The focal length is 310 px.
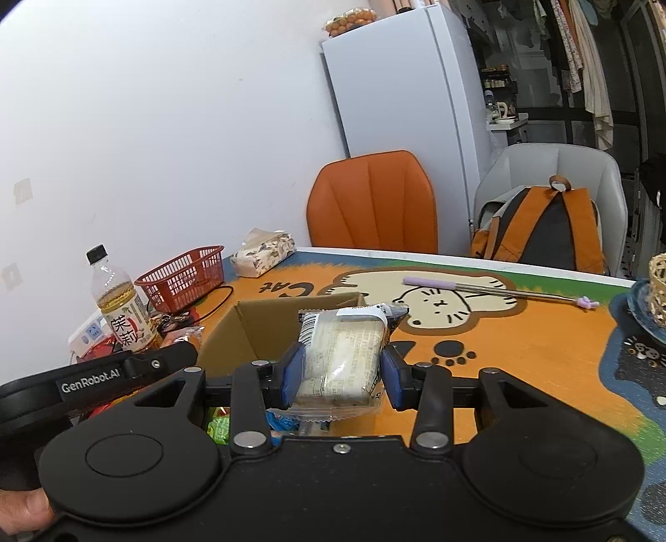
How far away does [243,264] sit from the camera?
0.68 meters

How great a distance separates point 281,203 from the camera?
1.06 meters

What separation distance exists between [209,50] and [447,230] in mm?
1078

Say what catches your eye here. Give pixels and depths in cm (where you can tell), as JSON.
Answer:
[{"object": "clear-wrapped pale cracker pack", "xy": [341, 359]}, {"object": "wicker cup", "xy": [658, 288]}, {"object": "purple-handled stick", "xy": [495, 290], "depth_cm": 41.6}]

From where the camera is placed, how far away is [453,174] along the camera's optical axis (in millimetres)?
1039

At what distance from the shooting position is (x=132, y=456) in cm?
4.2

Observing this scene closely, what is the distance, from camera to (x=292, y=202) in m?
1.10

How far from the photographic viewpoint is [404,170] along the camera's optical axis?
1.06m

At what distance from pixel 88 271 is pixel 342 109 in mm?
1083

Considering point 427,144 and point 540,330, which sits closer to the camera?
point 540,330

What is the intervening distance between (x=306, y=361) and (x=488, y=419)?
85 mm

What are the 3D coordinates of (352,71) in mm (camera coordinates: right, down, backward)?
(42, -799, -1037)

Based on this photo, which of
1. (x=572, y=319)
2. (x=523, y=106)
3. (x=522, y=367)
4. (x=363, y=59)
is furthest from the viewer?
(x=523, y=106)

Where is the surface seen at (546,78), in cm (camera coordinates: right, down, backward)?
(198.5, -190.5, -206.6)

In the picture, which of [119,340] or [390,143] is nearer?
[119,340]

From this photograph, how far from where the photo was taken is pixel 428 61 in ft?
2.85

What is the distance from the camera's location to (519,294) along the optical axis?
1.292 ft

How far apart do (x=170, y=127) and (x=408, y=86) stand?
81.4 centimetres
